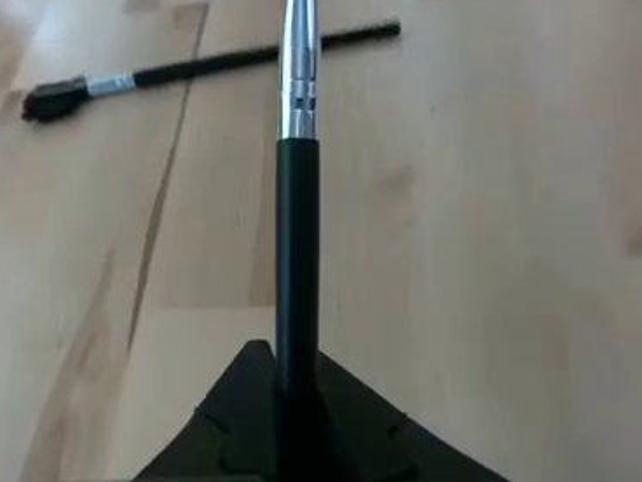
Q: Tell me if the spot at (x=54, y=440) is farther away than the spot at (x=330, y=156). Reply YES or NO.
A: NO
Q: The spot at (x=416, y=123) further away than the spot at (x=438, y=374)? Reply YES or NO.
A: YES
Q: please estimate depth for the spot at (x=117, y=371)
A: The distance from the camera to the spot at (x=117, y=371) is 0.141 metres.
